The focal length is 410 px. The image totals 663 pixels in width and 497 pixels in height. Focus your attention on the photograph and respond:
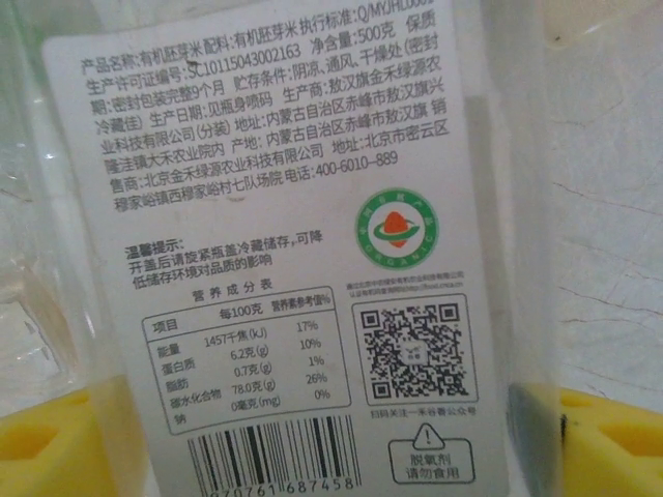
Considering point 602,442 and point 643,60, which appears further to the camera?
point 643,60

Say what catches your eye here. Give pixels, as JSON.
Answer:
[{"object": "white printed label", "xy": [280, 259]}]

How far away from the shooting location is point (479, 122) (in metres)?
0.106

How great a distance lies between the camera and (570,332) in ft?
0.381

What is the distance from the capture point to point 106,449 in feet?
0.227

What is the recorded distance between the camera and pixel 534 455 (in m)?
0.077

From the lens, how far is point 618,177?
10.8 centimetres

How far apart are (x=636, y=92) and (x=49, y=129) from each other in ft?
0.521

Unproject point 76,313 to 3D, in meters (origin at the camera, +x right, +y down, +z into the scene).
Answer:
(-0.076, 0.019, 0.123)

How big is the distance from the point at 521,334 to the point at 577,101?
0.065m

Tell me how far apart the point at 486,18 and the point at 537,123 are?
0.030 meters

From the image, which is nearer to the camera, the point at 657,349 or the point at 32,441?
the point at 32,441

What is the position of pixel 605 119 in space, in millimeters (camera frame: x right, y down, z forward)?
(73, -34, 106)

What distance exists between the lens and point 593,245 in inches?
4.39

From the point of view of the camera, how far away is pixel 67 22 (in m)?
0.108

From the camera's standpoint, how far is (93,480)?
2.57 inches
